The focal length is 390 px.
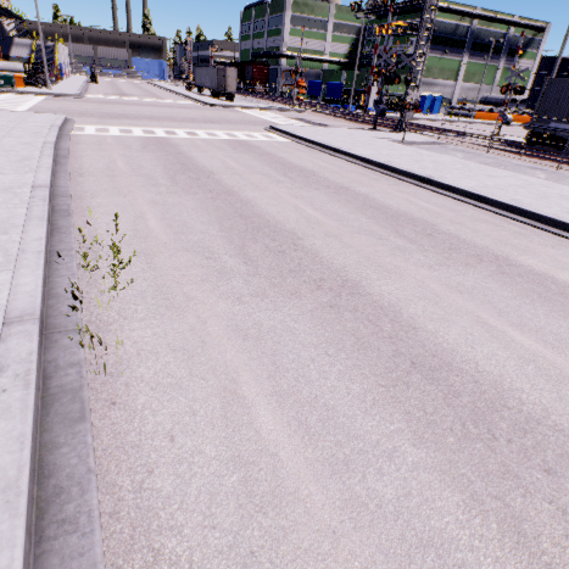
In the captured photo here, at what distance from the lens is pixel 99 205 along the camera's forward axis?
8.49 meters

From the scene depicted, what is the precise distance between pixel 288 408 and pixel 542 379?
3044 millimetres

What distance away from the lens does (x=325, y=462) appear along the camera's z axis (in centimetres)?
331

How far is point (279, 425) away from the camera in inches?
142

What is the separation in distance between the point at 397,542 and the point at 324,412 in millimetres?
1222

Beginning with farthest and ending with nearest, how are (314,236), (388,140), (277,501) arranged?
(388,140) > (314,236) > (277,501)

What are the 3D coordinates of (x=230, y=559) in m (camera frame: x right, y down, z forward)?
(-0.35, 1.78, 2.59)

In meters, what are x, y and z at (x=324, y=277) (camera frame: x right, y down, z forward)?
(0.65, -0.13, 6.40)

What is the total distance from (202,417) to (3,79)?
39.1 metres

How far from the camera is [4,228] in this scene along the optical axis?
20.5 feet

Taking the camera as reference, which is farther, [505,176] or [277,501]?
[505,176]

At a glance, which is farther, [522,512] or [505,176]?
[505,176]

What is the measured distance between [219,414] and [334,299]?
2720 mm

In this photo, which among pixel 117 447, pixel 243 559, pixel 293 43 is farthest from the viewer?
pixel 293 43

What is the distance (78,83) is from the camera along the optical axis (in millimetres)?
49393

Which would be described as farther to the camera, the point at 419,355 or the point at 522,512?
the point at 419,355

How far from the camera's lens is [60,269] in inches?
221

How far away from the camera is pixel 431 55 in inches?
2308

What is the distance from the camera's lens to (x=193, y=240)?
7.23 metres

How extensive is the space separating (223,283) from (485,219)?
7.84 m

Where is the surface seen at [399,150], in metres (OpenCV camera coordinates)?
(5.58, -6.59, 19.00)

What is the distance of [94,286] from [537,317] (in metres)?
6.47

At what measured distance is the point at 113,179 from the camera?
412 inches
